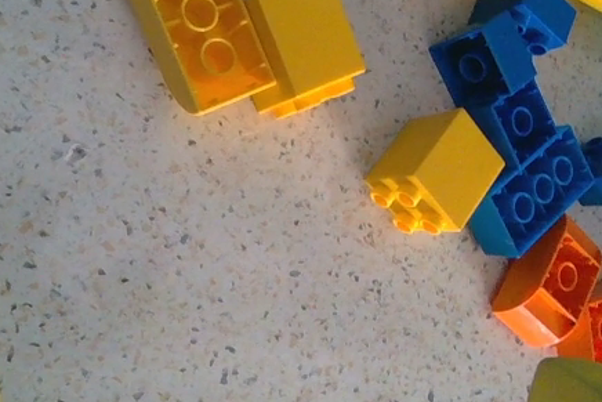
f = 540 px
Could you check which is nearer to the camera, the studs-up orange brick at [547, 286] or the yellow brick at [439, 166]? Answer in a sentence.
I'd say the yellow brick.
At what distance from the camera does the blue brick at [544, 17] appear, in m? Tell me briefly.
Roughly 0.235 m.
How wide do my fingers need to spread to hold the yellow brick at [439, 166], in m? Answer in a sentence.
That'd be about 0.042 m.
